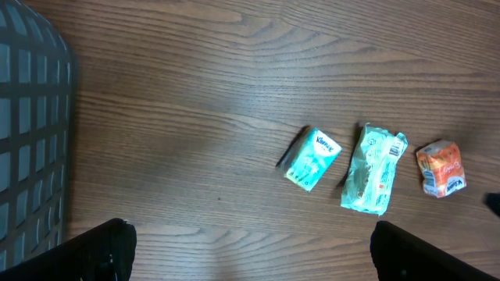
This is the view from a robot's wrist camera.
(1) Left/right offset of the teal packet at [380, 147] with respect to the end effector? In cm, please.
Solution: right 17.6
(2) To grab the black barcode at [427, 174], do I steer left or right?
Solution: right
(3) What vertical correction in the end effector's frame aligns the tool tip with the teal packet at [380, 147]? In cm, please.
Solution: down 8.7
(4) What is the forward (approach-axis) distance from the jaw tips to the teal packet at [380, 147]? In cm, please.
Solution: 23.3
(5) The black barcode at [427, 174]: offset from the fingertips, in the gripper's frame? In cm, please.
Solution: right 26.5, down 13.9, forward 24.6
